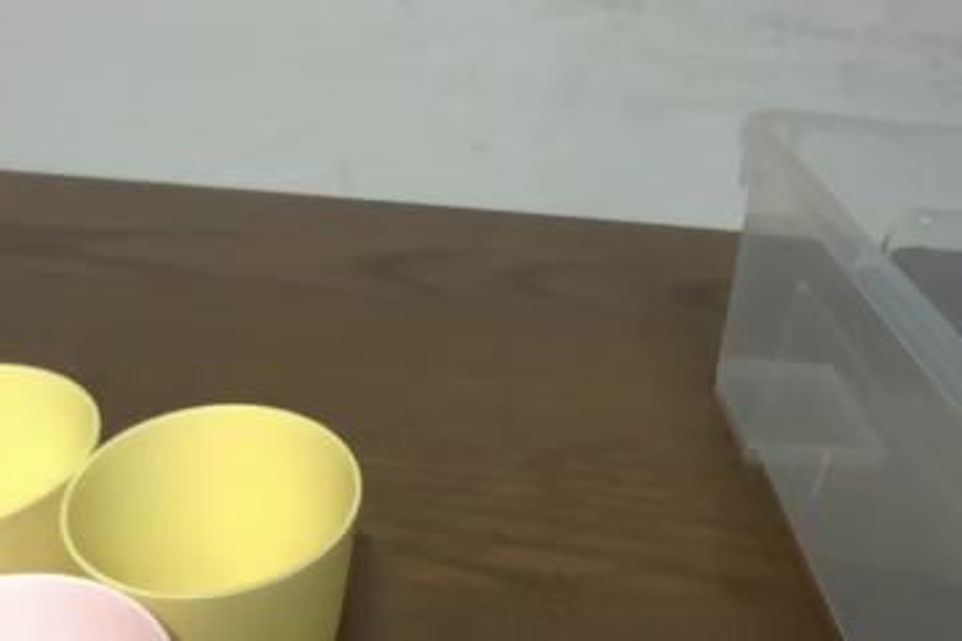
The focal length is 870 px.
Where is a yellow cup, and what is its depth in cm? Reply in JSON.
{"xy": [215, 498], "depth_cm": 27.4}
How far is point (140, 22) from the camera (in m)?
0.533
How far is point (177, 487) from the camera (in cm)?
26.6
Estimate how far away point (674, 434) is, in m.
0.421
